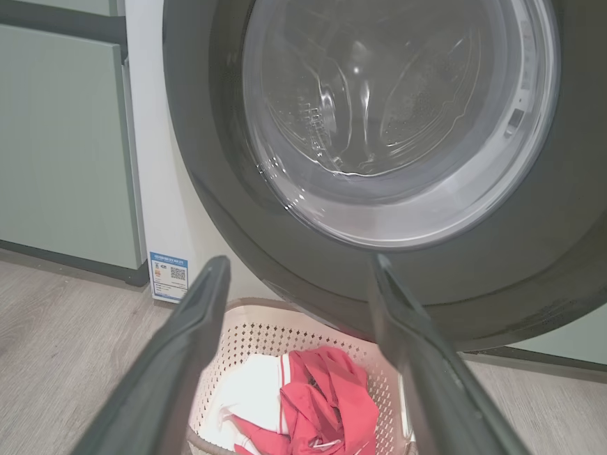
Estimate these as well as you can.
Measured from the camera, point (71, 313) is 65.8 centimetres away.
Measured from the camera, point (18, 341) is 58.7 centimetres away.
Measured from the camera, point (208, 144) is 43.8 centimetres away.
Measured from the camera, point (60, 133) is 51.6 centimetres away.
